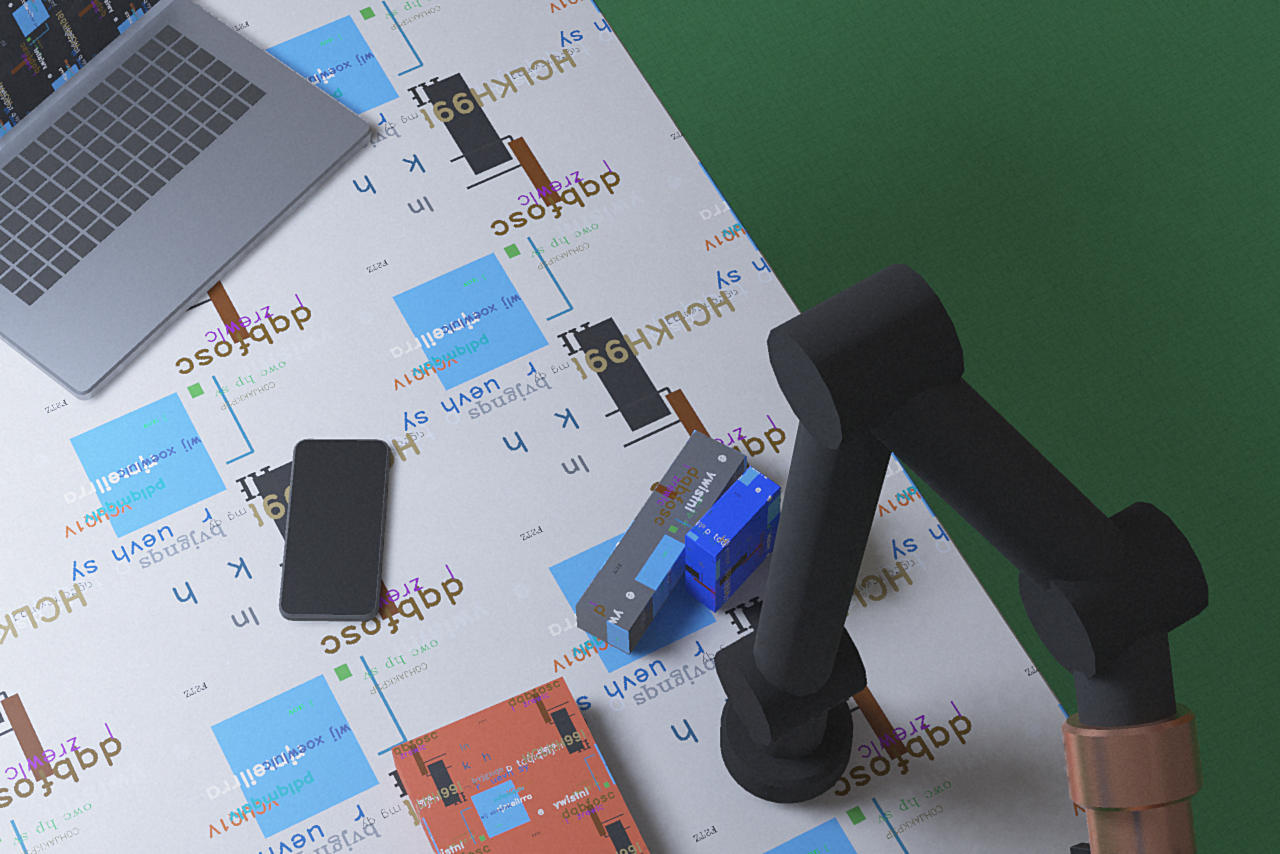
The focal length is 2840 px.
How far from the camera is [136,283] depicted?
2.190m

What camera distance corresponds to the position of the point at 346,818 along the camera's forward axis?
1973 mm

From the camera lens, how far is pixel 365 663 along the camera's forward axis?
2.034 metres

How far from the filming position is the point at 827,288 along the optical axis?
3221 mm

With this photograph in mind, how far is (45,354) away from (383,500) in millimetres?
292

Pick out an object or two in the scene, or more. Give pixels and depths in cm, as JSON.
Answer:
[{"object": "phone", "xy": [335, 530], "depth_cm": 208.0}]

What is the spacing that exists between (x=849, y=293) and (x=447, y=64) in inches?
35.97

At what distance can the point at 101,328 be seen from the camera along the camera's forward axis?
2169 mm

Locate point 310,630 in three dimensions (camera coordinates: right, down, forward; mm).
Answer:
(-238, 147, 2048)

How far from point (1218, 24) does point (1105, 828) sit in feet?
6.637

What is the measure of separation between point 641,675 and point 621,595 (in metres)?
0.060

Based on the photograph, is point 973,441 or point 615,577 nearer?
point 973,441

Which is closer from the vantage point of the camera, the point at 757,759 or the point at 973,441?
the point at 973,441

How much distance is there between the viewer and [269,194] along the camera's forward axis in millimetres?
2230

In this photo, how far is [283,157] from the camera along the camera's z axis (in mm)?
2248

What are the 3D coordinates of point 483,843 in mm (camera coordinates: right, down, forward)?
(-106, 283, 1929)

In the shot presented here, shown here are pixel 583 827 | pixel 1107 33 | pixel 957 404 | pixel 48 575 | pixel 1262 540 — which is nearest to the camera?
pixel 957 404

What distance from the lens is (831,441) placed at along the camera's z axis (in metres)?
1.467
